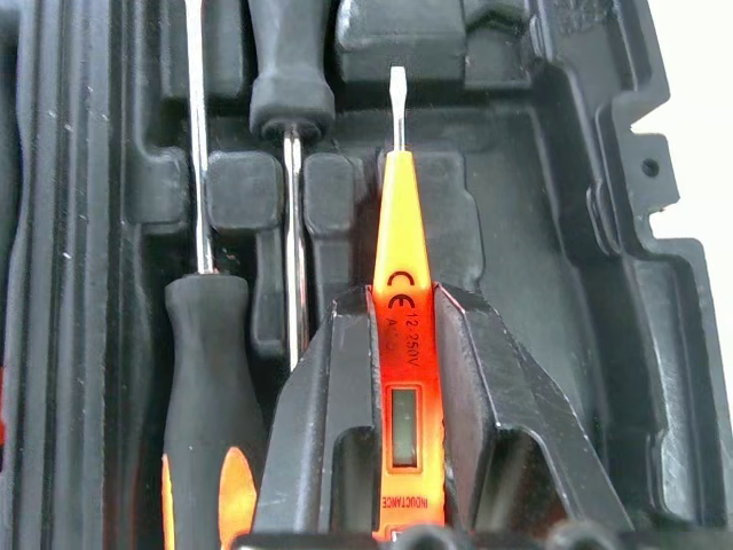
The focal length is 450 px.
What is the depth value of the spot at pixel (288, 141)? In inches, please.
4.4in.
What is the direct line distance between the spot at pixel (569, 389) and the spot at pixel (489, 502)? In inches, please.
2.8in
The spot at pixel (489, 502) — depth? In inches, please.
The depth is 2.6in.
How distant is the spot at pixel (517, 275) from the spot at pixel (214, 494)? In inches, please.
My estimate is 3.7in.
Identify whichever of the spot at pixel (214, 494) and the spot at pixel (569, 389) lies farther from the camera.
Probably the spot at pixel (569, 389).
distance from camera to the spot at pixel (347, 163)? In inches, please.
About 4.4in.
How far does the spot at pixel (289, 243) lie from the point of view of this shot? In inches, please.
4.3in.
